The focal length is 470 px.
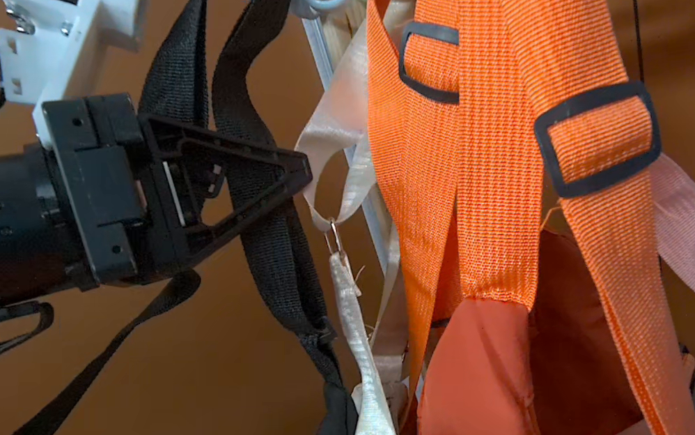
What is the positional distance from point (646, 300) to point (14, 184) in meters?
0.247

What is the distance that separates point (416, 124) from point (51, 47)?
0.538 ft

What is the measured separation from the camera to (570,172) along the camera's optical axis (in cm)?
14.9

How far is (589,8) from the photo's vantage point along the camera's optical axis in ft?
0.497

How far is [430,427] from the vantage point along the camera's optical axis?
0.749ft

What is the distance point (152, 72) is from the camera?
0.255 m

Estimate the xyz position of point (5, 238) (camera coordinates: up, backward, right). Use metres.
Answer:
(-0.009, -0.209, -0.125)

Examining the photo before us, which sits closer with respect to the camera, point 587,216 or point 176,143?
point 587,216

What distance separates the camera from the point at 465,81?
191mm

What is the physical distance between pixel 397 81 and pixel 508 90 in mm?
93

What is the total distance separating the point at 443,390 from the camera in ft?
0.729

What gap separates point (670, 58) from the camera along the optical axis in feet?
1.017

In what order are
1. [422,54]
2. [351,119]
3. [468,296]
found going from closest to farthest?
[468,296]
[422,54]
[351,119]

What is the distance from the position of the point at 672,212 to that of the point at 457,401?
14.8 centimetres

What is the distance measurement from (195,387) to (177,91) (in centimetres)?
46.9

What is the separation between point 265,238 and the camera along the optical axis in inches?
10.34

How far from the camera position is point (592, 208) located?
0.498ft

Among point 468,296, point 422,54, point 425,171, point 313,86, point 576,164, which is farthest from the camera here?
point 313,86

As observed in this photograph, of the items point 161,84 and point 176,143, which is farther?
point 161,84

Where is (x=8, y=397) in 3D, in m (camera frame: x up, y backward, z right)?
(-0.173, -0.545, -0.331)

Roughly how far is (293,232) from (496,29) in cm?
14.8

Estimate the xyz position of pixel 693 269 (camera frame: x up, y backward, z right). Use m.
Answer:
(-0.026, -0.224, 0.191)

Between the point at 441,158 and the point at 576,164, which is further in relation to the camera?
the point at 441,158
